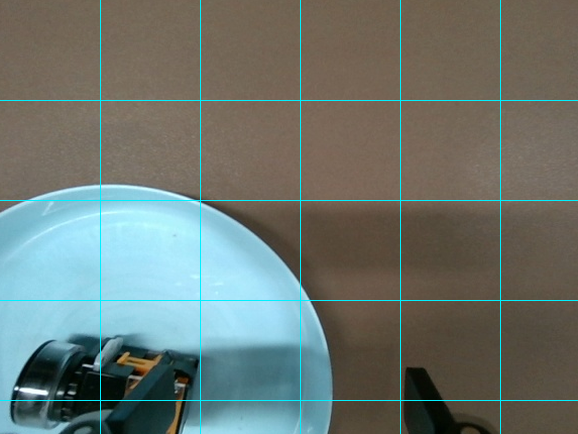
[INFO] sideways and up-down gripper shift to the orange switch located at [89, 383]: Left 3.2 inches; up 0.2 inches.
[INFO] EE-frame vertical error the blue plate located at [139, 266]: Up 1.9 inches.
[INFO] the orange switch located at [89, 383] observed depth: 6.2 inches.
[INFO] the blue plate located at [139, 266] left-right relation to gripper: Left.
